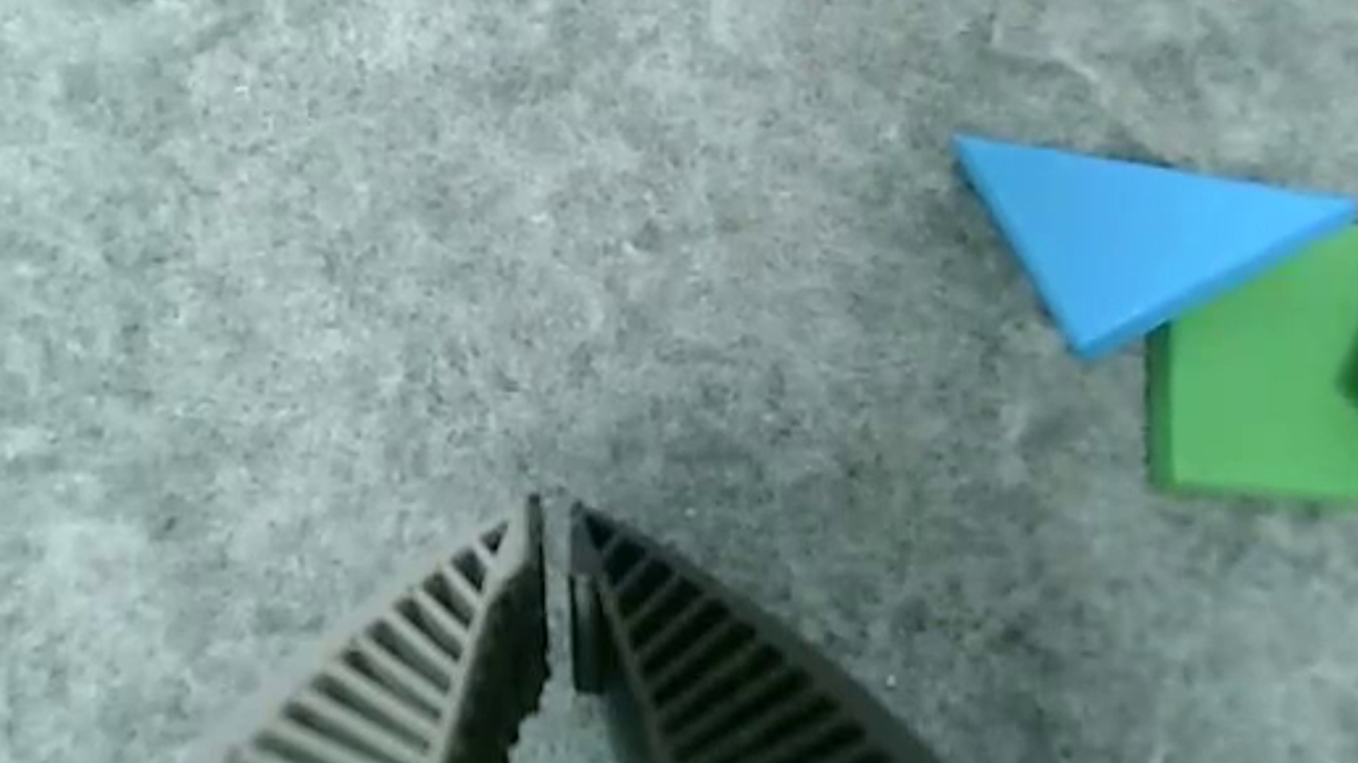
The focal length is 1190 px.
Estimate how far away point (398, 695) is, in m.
0.100
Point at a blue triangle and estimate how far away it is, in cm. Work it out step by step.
Position in the image: (1140, 238)
Edge pixels: (1132, 337), (1160, 166)
Size in the image = sqrt((1160 - 1132)^2 + (337 - 166)^2) = 173 px
True size ≈ 2.0 cm
Distance = focal length * true size / size in the image = 1190 * 2.0 / 173 = 13.8 cm
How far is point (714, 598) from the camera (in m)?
0.109
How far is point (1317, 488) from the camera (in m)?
0.136
